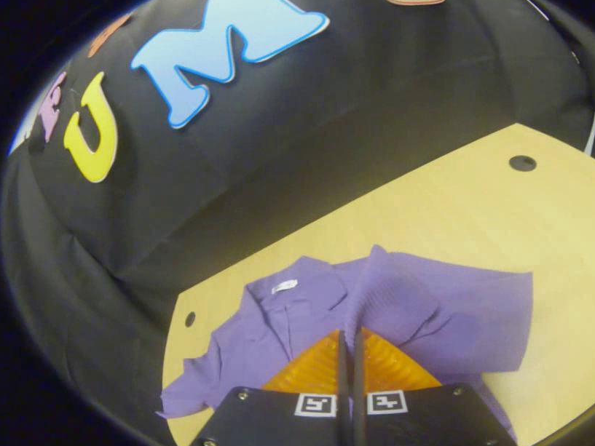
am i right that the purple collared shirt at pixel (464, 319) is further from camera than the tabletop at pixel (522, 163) no
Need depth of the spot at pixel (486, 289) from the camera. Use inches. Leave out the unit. 7.2
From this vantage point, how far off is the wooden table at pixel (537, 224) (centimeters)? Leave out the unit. 19.5
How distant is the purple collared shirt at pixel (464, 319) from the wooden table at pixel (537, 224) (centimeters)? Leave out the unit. 20.1
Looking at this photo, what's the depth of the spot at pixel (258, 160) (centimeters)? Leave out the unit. 45.8
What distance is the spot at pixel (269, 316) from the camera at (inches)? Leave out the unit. 15.0
